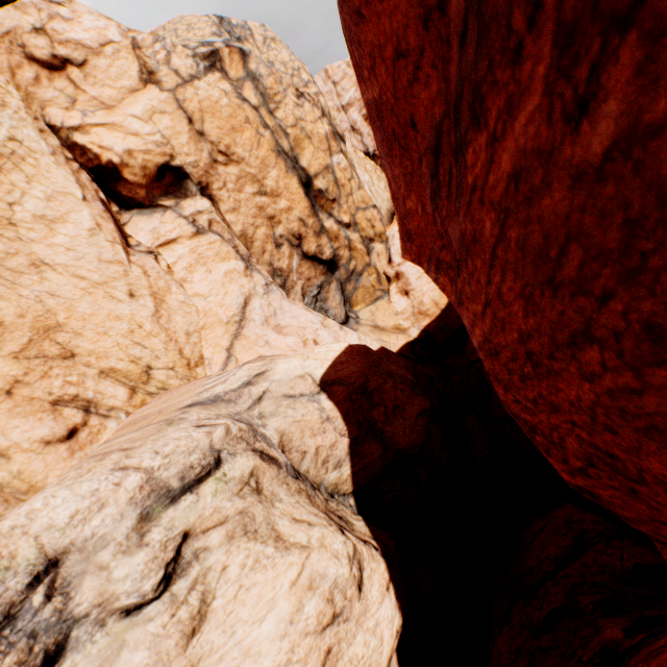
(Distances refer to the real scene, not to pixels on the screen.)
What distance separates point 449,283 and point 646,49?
3372 millimetres

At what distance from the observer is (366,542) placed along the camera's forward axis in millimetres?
6352

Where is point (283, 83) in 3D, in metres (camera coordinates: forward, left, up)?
(20.12, 2.99, 15.06)

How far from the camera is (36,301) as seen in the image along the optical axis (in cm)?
951

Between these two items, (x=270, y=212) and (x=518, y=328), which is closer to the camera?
(x=518, y=328)

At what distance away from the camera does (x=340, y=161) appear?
22672 mm

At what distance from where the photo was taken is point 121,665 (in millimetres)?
4301

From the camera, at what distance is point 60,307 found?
9883 mm

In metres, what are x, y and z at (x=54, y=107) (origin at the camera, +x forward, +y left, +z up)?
(14.45, 12.08, 9.77)

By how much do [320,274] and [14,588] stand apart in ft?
63.1

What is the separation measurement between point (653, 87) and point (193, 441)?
253 inches

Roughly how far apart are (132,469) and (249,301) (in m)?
9.08

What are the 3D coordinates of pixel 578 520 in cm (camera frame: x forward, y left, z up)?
(861, -634, -483)

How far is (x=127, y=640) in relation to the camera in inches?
177

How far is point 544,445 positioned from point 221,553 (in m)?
5.06

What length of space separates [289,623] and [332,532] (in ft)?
4.58

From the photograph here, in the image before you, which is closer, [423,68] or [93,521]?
[423,68]

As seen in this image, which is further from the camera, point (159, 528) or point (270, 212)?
point (270, 212)

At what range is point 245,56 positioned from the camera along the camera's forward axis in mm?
18500

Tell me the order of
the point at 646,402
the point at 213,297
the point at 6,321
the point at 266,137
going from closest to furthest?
1. the point at 646,402
2. the point at 6,321
3. the point at 213,297
4. the point at 266,137

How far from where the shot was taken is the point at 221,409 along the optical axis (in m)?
7.15

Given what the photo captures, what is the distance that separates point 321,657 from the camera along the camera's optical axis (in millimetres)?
5031

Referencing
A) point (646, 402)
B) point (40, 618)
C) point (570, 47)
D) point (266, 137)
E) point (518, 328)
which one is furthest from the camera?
point (266, 137)
